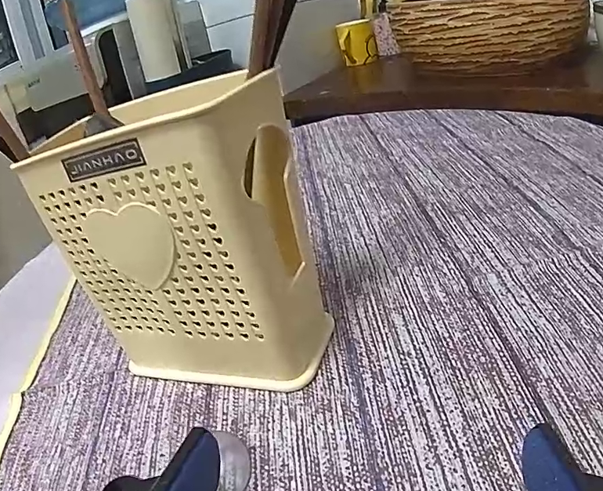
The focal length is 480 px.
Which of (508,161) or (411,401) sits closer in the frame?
(411,401)

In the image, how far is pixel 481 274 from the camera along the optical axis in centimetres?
29.1

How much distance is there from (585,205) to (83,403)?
1.291 feet

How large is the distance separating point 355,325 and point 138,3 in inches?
28.87

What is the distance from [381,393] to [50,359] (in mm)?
265

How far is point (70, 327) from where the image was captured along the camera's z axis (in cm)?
36.8

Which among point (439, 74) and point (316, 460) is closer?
point (316, 460)

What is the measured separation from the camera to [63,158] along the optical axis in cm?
20.8

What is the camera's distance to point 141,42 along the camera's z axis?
0.78 m

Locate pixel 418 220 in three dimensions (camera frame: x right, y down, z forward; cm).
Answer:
(9.1, -2.1, 37.1)

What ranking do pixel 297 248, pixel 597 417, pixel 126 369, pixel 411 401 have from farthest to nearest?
1. pixel 126 369
2. pixel 297 248
3. pixel 411 401
4. pixel 597 417

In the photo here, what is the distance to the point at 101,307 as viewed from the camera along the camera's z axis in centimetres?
27.1

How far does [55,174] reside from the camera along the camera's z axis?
216 mm

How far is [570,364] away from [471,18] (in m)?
0.63

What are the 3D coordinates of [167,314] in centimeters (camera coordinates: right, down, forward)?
(-7.2, 3.5, 25.0)

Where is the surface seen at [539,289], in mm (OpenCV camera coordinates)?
(143, 24, 264)

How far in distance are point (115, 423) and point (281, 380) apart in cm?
10.8

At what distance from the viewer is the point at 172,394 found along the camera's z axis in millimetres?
270

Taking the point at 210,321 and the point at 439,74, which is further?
the point at 439,74

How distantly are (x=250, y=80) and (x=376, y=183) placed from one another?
268mm

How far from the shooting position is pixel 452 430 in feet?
0.66

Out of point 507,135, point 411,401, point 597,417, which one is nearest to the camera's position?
point 597,417

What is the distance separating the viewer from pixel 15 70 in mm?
942
